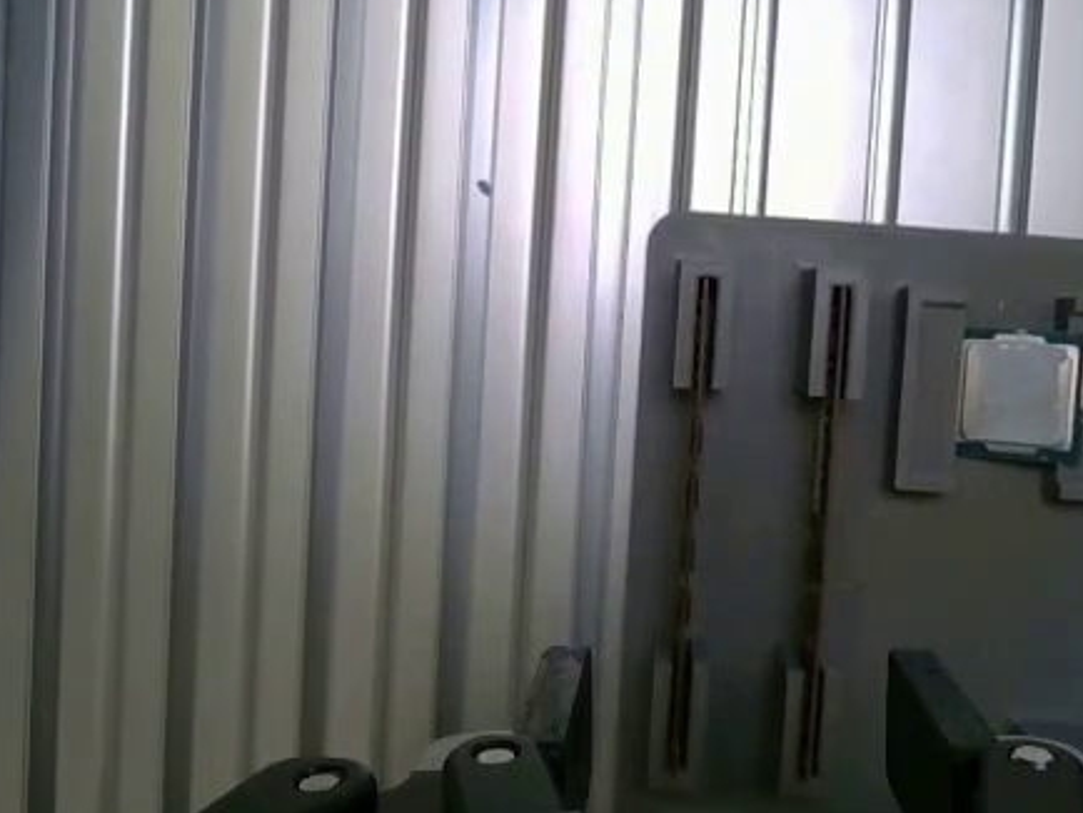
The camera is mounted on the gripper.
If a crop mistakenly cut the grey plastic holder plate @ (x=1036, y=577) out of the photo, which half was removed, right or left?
right
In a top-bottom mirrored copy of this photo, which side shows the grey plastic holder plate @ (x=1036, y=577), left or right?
right
